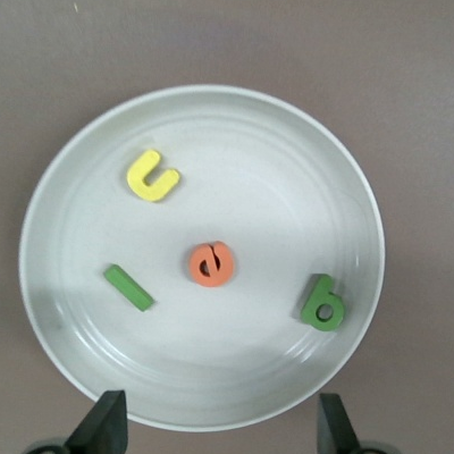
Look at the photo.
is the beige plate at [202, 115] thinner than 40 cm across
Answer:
yes
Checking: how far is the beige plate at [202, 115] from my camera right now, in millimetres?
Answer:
230 mm
